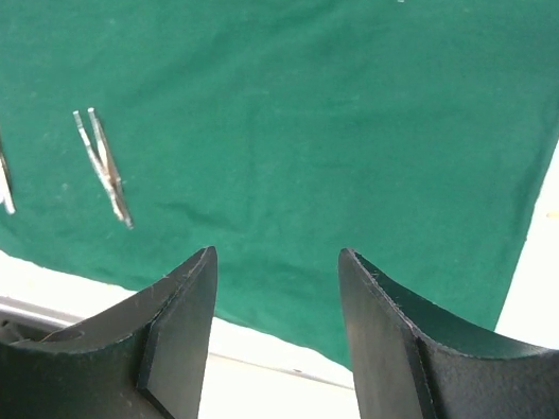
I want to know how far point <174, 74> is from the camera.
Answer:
299mm.
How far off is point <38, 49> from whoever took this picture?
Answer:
343mm.
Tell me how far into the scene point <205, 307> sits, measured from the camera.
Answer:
126mm.
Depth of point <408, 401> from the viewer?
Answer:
70mm.
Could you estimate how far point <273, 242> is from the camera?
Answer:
326mm.
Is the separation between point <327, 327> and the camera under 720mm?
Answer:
Yes.
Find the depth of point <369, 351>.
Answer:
100mm.
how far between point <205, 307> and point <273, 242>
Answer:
201mm.
